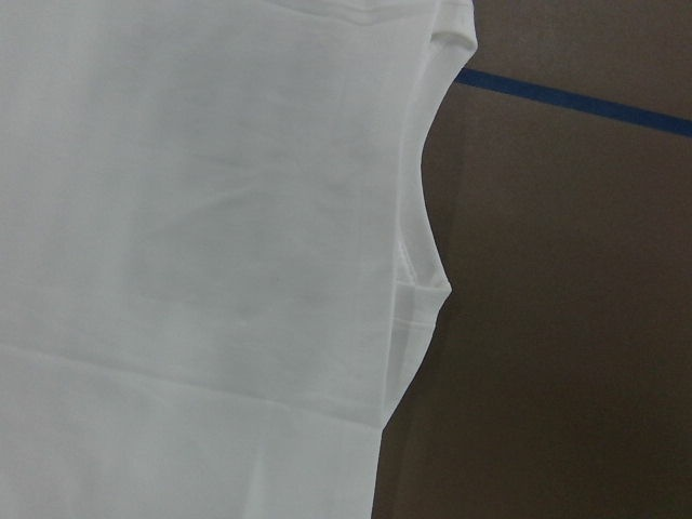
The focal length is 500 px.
1. I want to know how far the stepped notch at (427, 285) is from the camera. (Unit: mm)
284 millimetres
2. Tell me the distance from the viewpoint to pixel (548, 160). (Unit: mm)
294 millimetres
3. Give me the depth of pixel (161, 143). (Unit: mm)
291 millimetres
4. Is pixel (637, 213) less than 550 millimetres out from the lens?
yes
5. Find the distance between pixel (471, 291) and the camera. (Unit: mm)
286 millimetres
6. Give me the depth of pixel (130, 388). (Unit: mm)
278 millimetres
